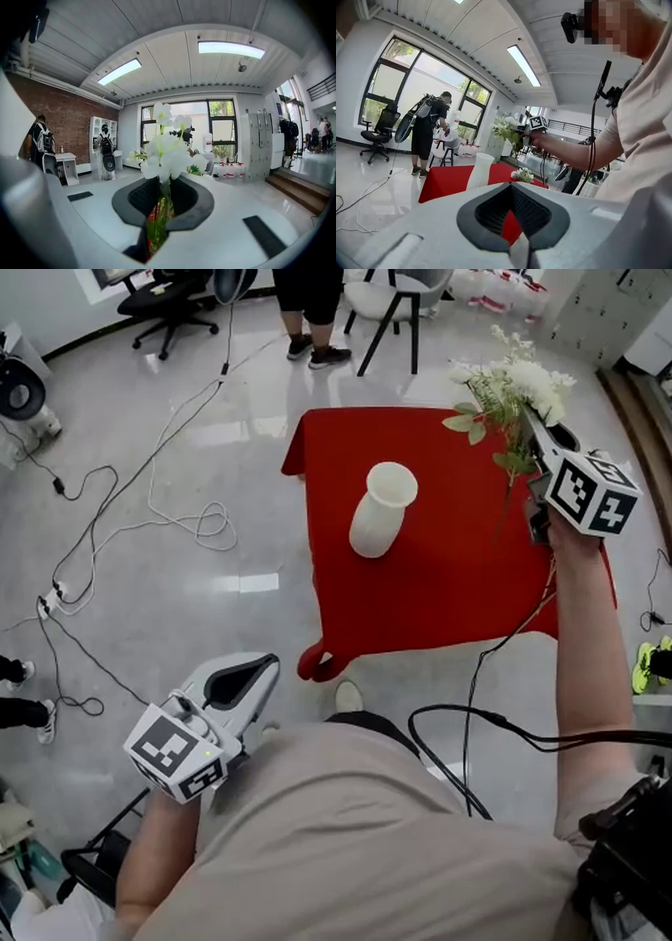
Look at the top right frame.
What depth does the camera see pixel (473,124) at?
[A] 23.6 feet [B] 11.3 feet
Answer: [B]
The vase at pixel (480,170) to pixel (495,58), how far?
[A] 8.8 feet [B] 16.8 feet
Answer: [A]
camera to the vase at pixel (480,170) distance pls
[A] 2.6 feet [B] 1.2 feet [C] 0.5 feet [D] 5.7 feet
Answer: [B]
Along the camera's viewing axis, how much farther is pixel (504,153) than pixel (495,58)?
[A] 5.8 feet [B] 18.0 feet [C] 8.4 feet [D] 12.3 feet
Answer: [A]
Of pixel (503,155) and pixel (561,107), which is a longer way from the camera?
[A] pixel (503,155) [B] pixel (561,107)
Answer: [A]
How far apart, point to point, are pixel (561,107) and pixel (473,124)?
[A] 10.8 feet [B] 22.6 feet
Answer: [A]
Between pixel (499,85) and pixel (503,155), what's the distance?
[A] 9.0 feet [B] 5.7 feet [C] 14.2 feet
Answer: [A]
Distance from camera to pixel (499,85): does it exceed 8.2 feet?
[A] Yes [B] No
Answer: [A]
